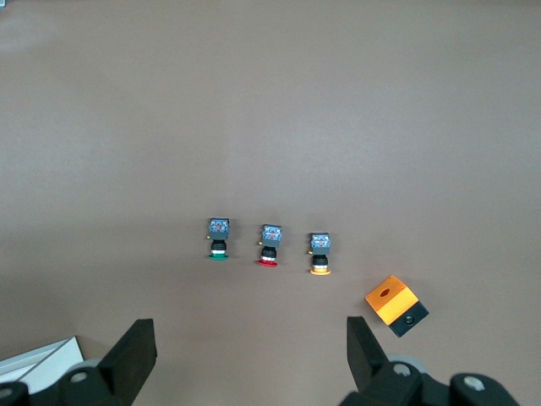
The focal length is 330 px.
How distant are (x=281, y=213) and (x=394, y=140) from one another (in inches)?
10.01

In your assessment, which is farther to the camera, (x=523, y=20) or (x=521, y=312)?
(x=521, y=312)

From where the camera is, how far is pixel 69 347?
24.83 inches

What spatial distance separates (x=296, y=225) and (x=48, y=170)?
0.491 meters

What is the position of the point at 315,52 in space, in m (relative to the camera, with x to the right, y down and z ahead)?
(0.080, -0.283, 0.606)

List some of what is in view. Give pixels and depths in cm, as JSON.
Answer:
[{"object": "orange box", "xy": [396, 304], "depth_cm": 57.0}]

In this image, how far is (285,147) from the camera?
62.1cm

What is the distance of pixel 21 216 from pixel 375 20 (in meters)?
0.774

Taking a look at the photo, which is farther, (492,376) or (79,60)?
(492,376)

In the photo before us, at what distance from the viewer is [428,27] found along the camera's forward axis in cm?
60.1

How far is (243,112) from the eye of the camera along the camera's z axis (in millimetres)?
616

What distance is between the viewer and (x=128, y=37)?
60.5 cm

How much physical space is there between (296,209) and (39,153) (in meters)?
0.507

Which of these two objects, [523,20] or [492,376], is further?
[492,376]

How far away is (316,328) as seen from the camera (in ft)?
2.139

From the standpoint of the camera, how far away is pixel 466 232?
2.076 ft

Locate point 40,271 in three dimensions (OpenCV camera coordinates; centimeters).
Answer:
(-46.1, 13.4, 64.3)

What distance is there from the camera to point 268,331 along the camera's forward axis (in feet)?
2.141
